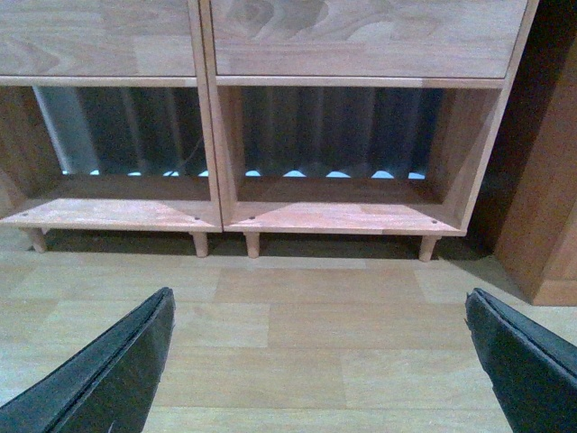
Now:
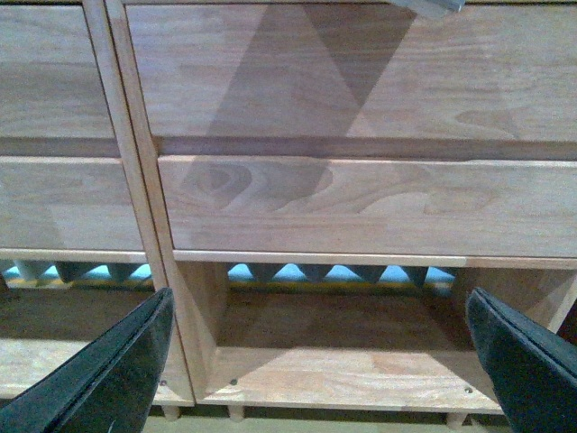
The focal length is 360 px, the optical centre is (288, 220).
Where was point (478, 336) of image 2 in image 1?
on the gripper
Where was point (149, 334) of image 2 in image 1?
on the gripper
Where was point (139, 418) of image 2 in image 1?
on the gripper
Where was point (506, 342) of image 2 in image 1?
on the gripper
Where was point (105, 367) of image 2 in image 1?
on the gripper
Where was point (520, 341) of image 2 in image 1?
on the gripper
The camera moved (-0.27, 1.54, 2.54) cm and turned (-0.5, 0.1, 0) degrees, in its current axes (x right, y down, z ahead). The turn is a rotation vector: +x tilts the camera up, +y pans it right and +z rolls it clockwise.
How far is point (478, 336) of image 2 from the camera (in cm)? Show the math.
In image 1: it moves with the camera, so can't triangulate
Estimated depth ~ 9.6 cm
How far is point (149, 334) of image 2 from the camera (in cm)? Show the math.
In image 1: it moves with the camera, so can't triangulate
Estimated depth ~ 8.4 cm
